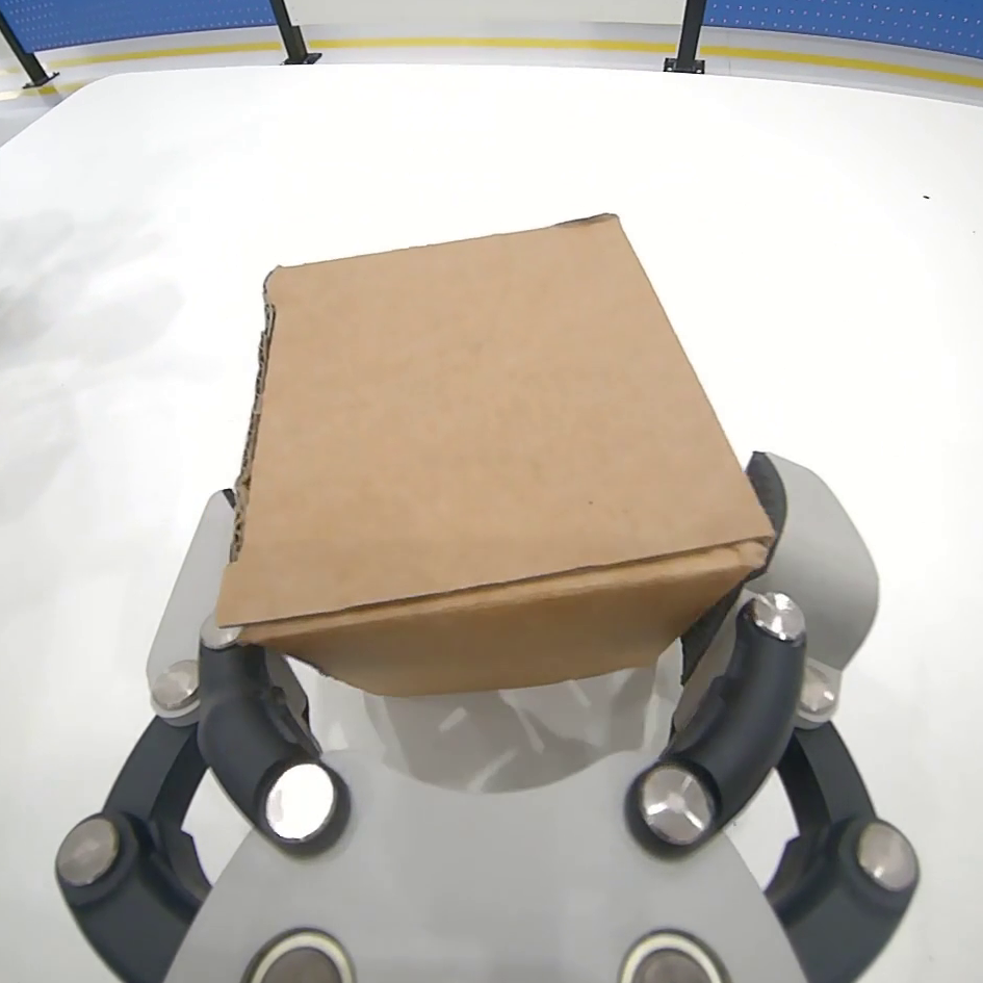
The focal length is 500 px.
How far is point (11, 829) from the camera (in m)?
0.131
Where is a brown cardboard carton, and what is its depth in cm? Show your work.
Location: (471, 431)
Opposite edges: (235, 504), (721, 425)
Apparent size = √((721 − 235)² + (504 − 425)²) = 492 px
Real size ≈ 8.4 cm
Depth = focal length × real size / apparent size = 500 × 8.4 / 492 = 8.5 cm
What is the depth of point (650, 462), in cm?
8.4
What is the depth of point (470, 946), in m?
0.046
